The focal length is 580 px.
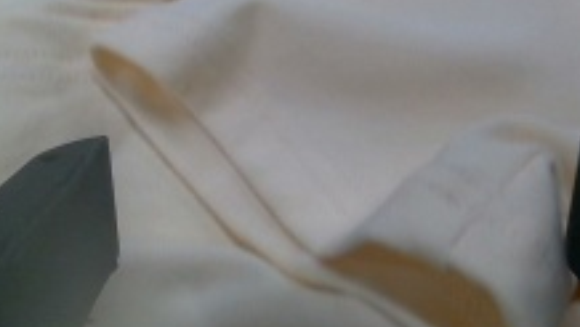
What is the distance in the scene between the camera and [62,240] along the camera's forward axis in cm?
7.9

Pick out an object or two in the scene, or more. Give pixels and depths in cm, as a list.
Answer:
- turned-up cuff (464, 251): 9.0 cm

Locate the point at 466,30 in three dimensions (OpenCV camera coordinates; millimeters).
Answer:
(41, -31, 131)

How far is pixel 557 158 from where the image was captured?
104 millimetres

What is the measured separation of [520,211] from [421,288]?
2.1 centimetres

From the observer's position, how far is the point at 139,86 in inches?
5.76

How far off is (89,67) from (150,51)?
0.03 meters

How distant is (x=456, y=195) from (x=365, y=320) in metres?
0.03

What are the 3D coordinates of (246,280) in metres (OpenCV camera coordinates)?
(-0.007, 0.020, 0.098)

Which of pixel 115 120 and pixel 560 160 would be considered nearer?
pixel 560 160

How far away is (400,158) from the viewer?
12.1 centimetres

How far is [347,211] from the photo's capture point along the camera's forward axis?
0.368 feet

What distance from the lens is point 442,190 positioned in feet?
0.31

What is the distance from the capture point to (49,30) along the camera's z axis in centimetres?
15.0

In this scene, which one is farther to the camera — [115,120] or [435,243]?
[115,120]

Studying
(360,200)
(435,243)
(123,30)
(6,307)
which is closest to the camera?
(6,307)

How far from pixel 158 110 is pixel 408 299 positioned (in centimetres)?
7.7

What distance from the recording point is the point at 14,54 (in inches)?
5.77
